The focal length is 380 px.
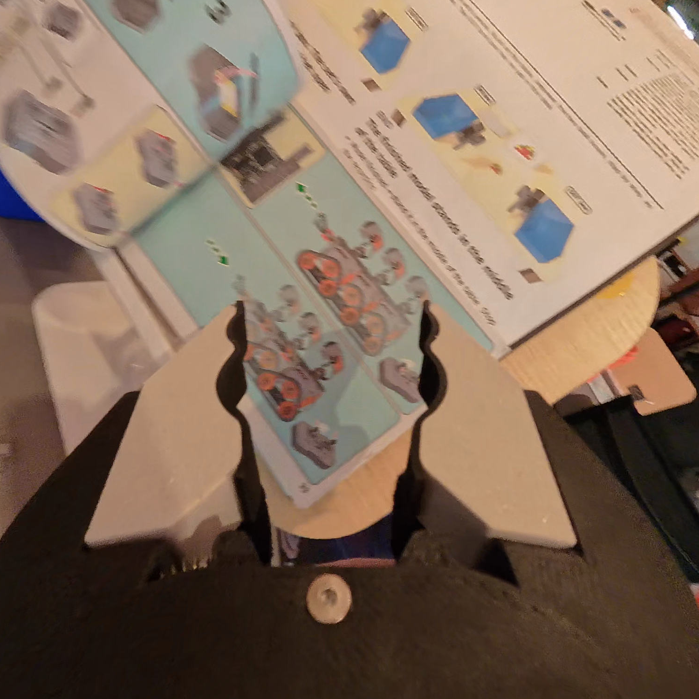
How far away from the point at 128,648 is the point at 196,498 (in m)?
0.02

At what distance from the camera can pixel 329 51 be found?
203mm

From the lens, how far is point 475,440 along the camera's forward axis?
79mm

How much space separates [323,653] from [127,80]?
0.21 m

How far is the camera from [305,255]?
0.626ft

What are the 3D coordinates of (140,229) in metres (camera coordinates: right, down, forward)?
(-0.112, -0.064, 0.193)

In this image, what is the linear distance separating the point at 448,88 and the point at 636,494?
1103 mm

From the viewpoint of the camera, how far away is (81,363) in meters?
0.31

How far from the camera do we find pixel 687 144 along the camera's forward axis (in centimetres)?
20.5

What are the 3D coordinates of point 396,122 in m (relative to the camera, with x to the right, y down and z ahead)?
(0.024, -0.121, 0.197)

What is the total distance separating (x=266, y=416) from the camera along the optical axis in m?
0.19

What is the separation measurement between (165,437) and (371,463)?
130mm

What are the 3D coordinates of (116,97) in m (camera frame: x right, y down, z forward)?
(-0.102, -0.110, 0.155)

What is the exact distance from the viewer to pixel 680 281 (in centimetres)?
312.8

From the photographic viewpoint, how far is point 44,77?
15.5 cm

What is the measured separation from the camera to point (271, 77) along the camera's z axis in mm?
162

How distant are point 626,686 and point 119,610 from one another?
0.201ft
